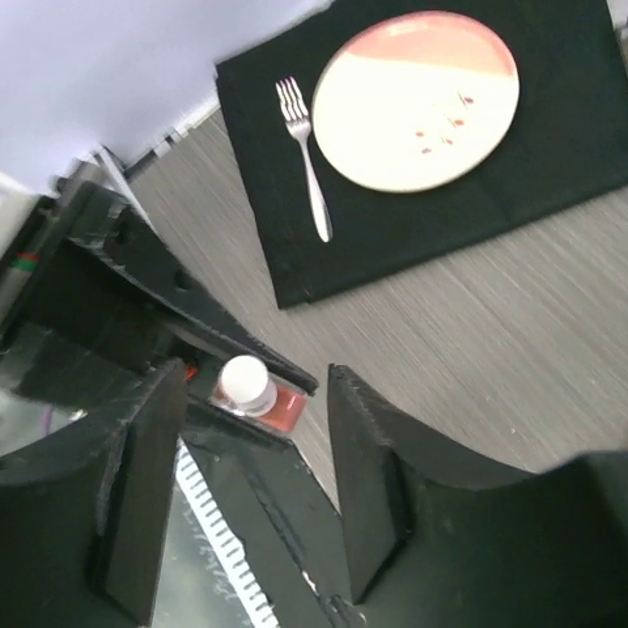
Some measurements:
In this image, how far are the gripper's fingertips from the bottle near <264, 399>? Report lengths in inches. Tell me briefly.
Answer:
Measured at the fingertips, my distance to the bottle near <264, 399> is 1.0 inches.
